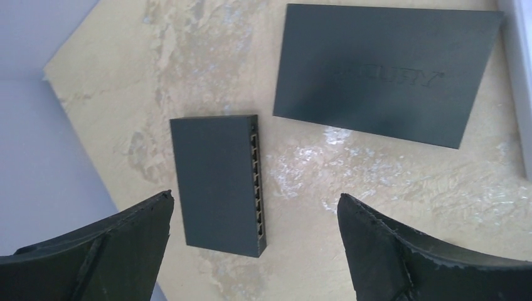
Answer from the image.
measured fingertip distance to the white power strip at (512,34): 8.3 in
